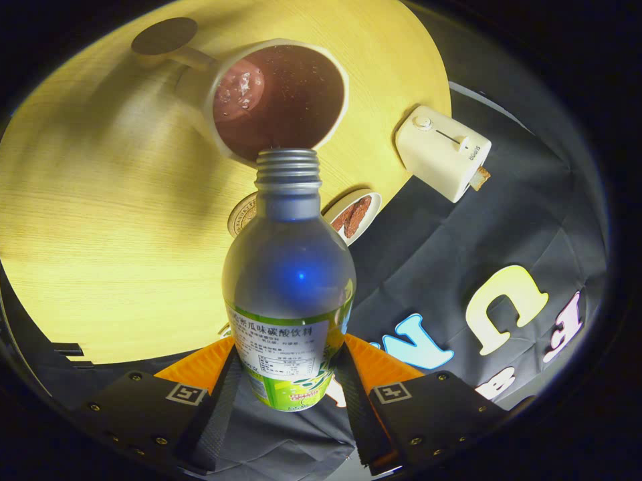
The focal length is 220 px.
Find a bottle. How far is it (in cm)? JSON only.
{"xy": [289, 267], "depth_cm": 8.0}
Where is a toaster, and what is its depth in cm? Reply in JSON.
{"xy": [441, 150], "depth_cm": 28.2}
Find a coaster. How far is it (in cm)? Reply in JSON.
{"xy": [243, 214], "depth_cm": 28.1}
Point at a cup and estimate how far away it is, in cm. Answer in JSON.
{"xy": [277, 100], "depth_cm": 13.8}
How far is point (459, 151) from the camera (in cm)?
25.9
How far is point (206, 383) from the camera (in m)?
0.080
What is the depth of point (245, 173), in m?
0.240
